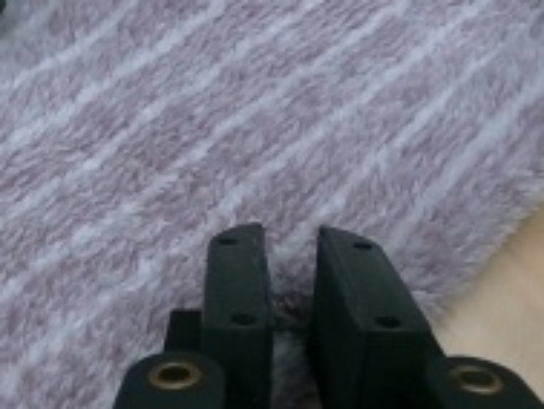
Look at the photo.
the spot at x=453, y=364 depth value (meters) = 0.07
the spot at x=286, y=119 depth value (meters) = 0.12
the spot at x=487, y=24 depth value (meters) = 0.13
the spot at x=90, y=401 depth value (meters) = 0.09
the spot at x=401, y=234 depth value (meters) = 0.10
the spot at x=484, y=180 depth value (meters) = 0.11
